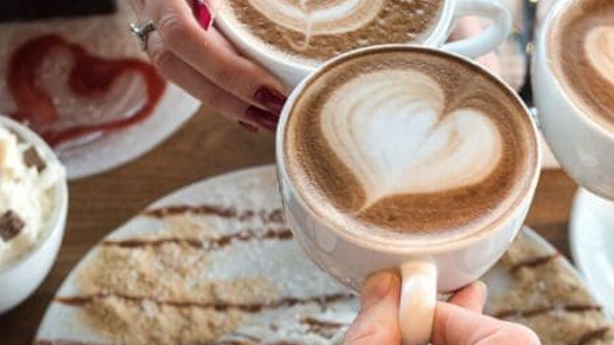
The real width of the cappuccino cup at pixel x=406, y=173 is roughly 10.3 centimetres.
